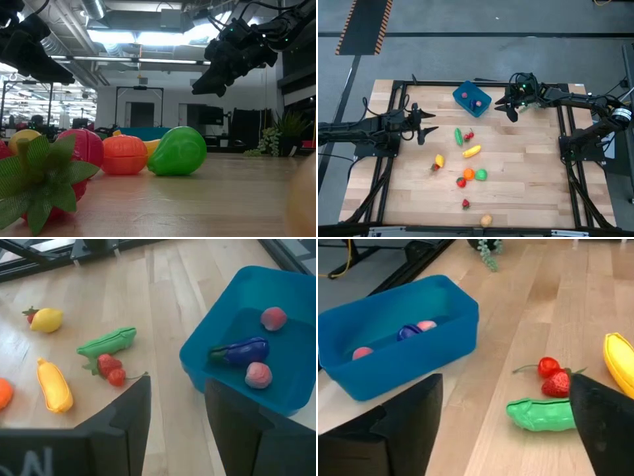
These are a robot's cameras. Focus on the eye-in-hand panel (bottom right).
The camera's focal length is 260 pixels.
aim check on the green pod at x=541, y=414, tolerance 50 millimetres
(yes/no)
no

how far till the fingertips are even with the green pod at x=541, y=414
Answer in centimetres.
about 10.8 centimetres

